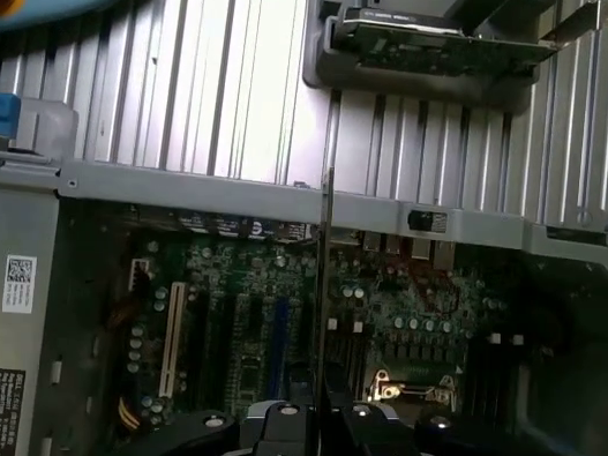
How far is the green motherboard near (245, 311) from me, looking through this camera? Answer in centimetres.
35.6 cm from the camera.
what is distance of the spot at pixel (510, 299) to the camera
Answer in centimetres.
About 39.2 cm.
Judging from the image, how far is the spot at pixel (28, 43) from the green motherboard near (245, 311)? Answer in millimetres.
Approximately 278 mm.
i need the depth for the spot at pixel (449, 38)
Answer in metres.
It's about 0.330 m away.
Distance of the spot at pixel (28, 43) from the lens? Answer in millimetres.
Maybe 357 mm.
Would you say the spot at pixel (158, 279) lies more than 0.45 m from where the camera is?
No
